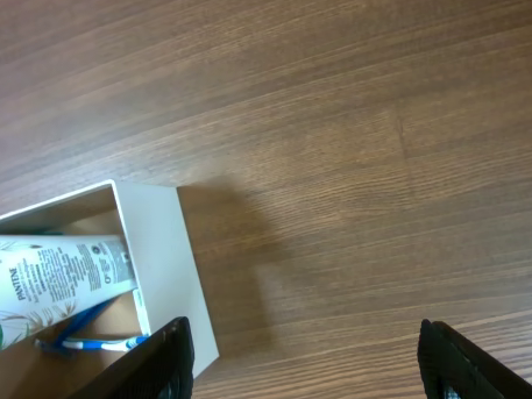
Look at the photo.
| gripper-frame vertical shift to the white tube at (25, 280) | down by 7.7cm |
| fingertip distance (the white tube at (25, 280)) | 23.7cm |
